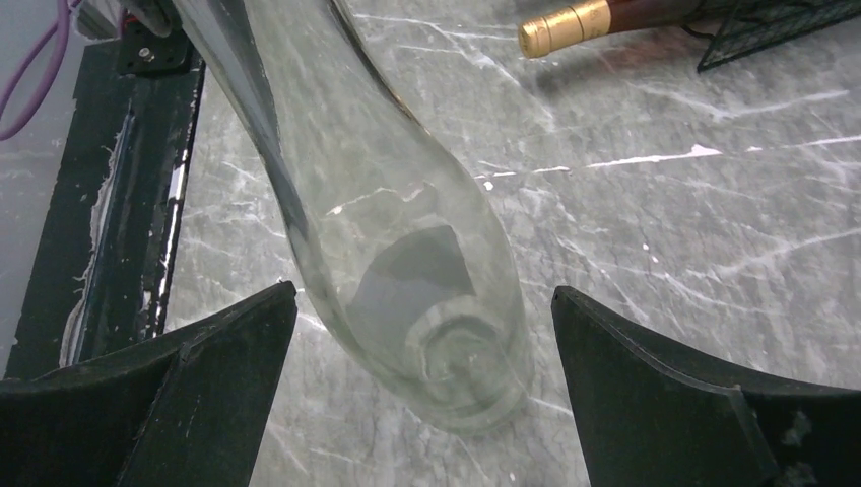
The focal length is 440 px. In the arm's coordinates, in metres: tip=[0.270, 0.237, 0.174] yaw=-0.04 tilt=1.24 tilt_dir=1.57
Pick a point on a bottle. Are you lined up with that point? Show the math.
Bottle: at (560, 32)
Spot straight below the gripper: (455, 354)
Offset right in the image ≈ 0.084 m
Offset up in the image ≈ 0.225 m
Image right, in the arm's axes = (cos(yaw), sin(yaw)) = (cos(-0.04), sin(-0.04)) = (0.999, -0.040)
Image up, in the arm's axes = (-sin(yaw), cos(yaw)) = (0.040, 0.999)
Move = offset right · image right + offset up · image up = 0.084 · (0.999, -0.040) + 0.225 · (0.040, 0.999) = (0.093, 0.221) m
New position = tip + move = (0.270, 0.237) + (0.093, 0.221) = (0.363, 0.458) m
Distance to move = √(0.093² + 0.221²) = 0.240 m
Lined up (within 0.02 m)? 0.240 ≥ 0.02, so no
